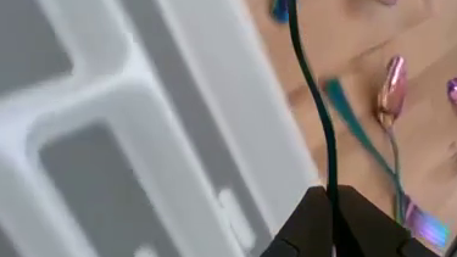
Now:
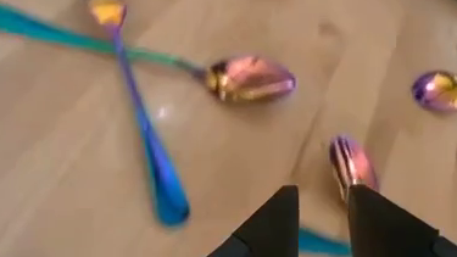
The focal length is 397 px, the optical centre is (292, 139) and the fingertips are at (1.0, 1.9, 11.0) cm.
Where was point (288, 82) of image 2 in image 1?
out of view
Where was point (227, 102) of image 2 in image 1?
out of view
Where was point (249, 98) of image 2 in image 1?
out of view
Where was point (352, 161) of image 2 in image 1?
[395, 83]
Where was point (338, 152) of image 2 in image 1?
[391, 68]
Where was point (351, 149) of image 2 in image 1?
[403, 72]
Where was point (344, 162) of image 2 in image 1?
[389, 78]
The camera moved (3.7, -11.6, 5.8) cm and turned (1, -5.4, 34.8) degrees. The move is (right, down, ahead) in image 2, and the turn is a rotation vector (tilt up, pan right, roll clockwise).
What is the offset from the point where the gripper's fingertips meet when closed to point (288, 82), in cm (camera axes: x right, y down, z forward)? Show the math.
Same point in image 1: out of view, so can't triangulate
Depth ≈ 28.9 cm
Right of the camera = (x − centre x) × depth ÷ focal length = (288 − 292) × 28.9 ÷ 397 = -0.3 cm
Down from the camera = (y − centre y) × depth ÷ focal length = (82 − 139) × 28.9 ÷ 397 = -4.1 cm
Offset = (right, down, depth) − fingertips = (-0.3, -4.1, 28.9) − (1.0, 1.9, 11.0) = (-1.3, -6.0, 17.9) cm
Between the fingers? no
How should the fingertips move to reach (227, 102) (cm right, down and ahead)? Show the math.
Same point in image 1: out of view, so can't triangulate
Depth ≈ 28.4 cm
Right of the camera = (x − centre x) × depth ÷ focal length = (227 − 292) × 28.4 ÷ 397 = -4.6 cm
Down from the camera = (y − centre y) × depth ÷ focal length = (102 − 139) × 28.4 ÷ 397 = -2.6 cm
Offset = (right, down, depth) − fingertips = (-4.6, -2.6, 28.4) − (1.0, 1.9, 11.0) = (-5.6, -4.5, 17.4) cm
Between the fingers? no
